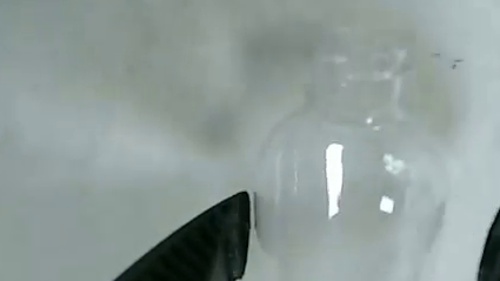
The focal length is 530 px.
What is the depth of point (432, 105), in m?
0.129
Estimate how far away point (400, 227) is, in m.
0.141
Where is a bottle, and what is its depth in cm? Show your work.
Pixel: (351, 185)
Endpoints: (259, 239), (433, 239)
Size in the image = 433 - 259 = 174 px
Real size ≈ 4.7 cm
Depth = focal length · real size / size in the image = 530 · 4.7 / 174 = 14.3 cm
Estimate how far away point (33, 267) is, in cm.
15.0
